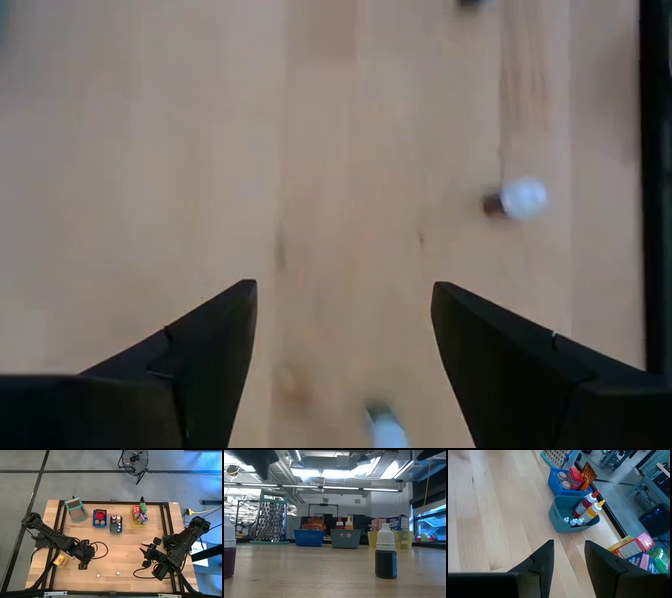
Query: Which way is the white-capped bottle at x=382, y=430, left or right of the gripper jaws? Tell me briefly.
Result: Easy: right.
Query: What is the up/down distance the TCP must travel in the tool frame to align with the white-capped bottle at x=382, y=430 in mm? Tell me briefly.
Result: A correction of 123 millimetres down.
Query: In gripper-forward terms, how far away is the white-capped bottle at x=382, y=430 from the tips in mm? Tell me briefly.
Result: About 71 millimetres.
